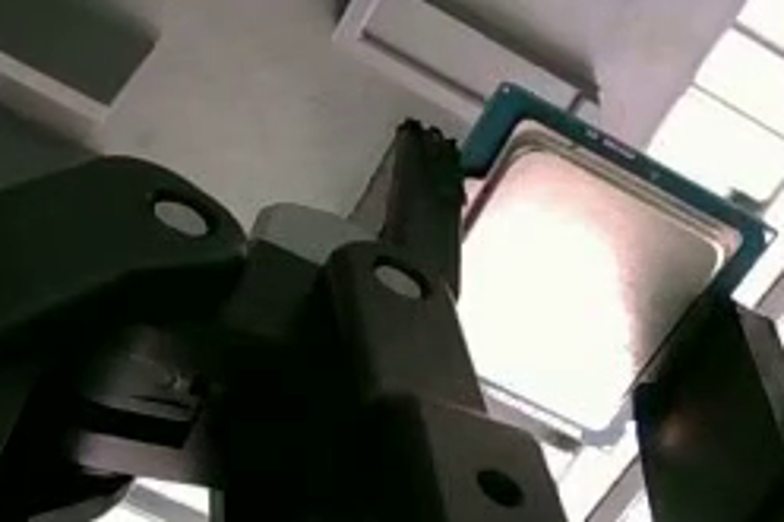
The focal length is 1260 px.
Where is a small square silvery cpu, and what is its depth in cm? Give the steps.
Pixel: (592, 245)
Edges: (503, 395), (637, 155)
Span in pixels = sqrt((637 - 503)^2 + (395 - 155)^2) = 275 px
Physical span ≈ 3.5 cm
Depth = focal length * physical span / span in pixels = 1260 * 3.5 / 275 = 16.0 cm
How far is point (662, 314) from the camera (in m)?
0.157
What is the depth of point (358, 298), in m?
0.111
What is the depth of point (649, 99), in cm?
28.4
